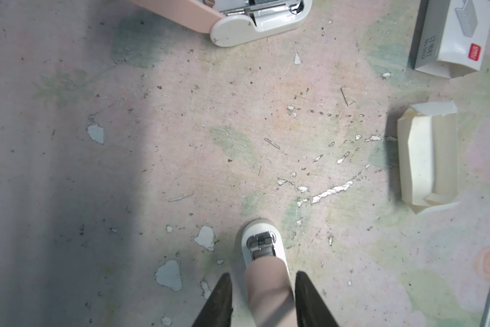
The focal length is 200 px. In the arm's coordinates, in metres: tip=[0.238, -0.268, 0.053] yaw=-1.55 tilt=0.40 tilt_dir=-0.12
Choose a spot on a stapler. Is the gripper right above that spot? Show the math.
Stapler: pixel (241, 8)
Spot straight below the gripper: (261, 280)
Error right in the image ≈ -0.008 m
Error up in the image ≈ 0.129 m
Image right, in the arm's axes = (cos(yaw), sin(yaw)) = (cos(-1.55), sin(-1.55)) = (0.021, -1.000)
Image up, in the arm's axes = (-sin(yaw), cos(yaw)) = (1.000, 0.021)
Move = error right × image right + error up × image up = -0.008 × (0.021, -1.000) + 0.129 × (1.000, 0.021) = (0.129, 0.011) m
New position = tip + move = (0.238, -0.268) + (0.129, 0.011) = (0.367, -0.257) m
Length of the move = √(0.129² + 0.011²) = 0.129 m
Lined up (within 0.02 m)? 0.129 ≥ 0.02, so no
